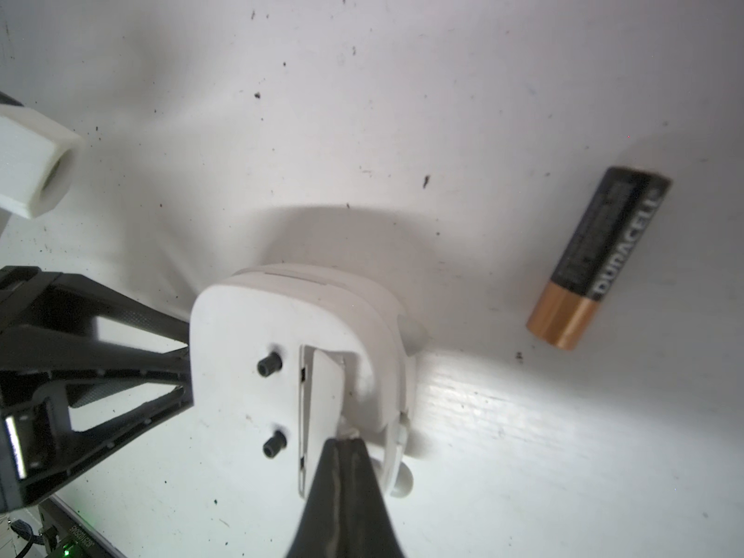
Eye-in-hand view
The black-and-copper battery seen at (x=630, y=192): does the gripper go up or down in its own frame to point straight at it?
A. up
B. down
A. up
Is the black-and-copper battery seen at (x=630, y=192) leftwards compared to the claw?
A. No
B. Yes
A. No
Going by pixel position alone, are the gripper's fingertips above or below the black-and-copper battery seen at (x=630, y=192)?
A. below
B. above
A. below
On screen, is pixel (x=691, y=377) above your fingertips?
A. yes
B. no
A. yes
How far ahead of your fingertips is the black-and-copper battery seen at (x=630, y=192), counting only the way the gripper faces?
0.016 meters
